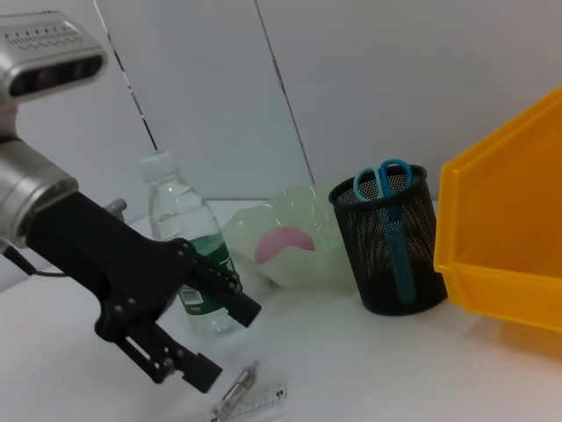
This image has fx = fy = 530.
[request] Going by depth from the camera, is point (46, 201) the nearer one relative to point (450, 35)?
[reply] yes
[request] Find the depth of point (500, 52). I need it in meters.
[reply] 0.518 m
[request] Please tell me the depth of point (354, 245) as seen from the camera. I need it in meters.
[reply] 0.436 m
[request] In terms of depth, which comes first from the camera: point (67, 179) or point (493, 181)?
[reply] point (67, 179)
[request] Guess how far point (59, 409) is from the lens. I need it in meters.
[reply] 0.473 m
